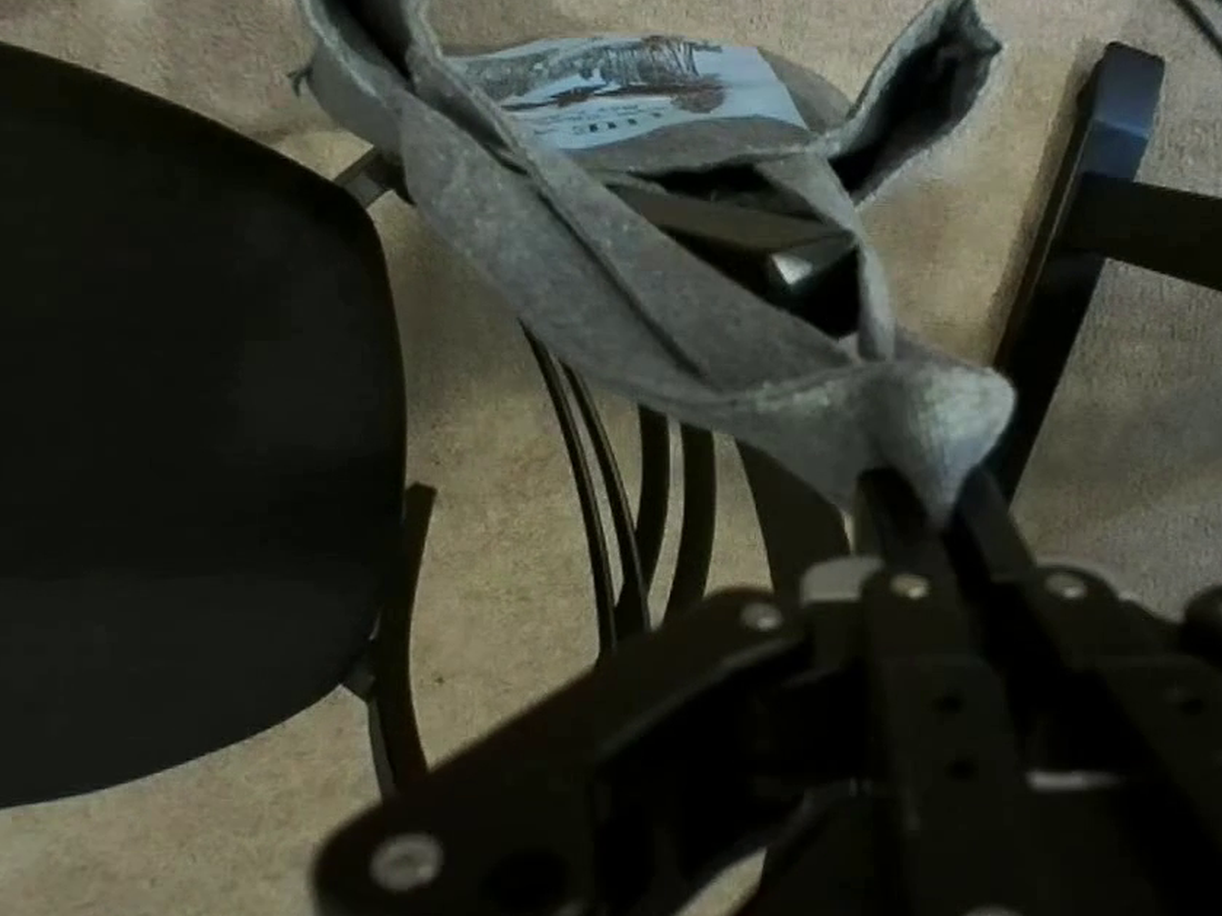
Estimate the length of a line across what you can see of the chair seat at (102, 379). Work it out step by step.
Real size ~ 42.8 cm
Edge pixels: (102, 77), (102, 785)
Apparent size = 785 - 77 = 708 px
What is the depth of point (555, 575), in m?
1.256
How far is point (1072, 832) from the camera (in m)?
0.090
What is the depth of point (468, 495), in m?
1.189
